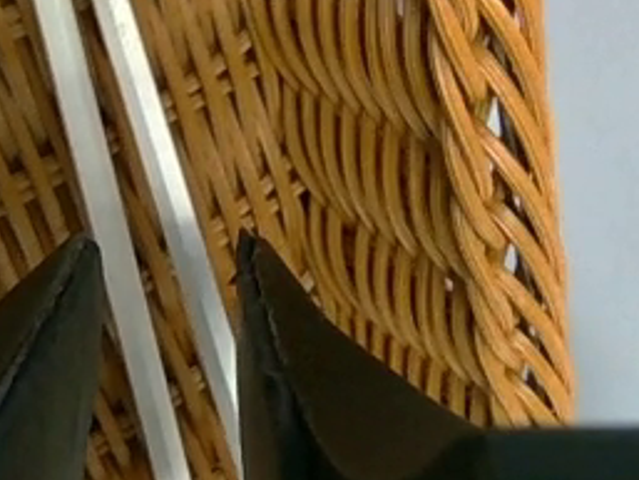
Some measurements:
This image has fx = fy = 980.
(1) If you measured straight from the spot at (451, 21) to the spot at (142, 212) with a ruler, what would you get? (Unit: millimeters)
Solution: roughly 72 mm
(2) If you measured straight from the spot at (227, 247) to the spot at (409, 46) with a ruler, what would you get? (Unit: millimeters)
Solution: roughly 66 mm
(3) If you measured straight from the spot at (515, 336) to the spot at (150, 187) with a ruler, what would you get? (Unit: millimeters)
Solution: roughly 67 mm
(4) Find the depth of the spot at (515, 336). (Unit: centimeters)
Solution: The depth is 16.9 cm.
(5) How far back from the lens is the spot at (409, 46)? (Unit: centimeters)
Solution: 13.9 cm from the camera.
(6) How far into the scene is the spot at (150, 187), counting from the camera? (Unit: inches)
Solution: About 6.8 in from the camera.
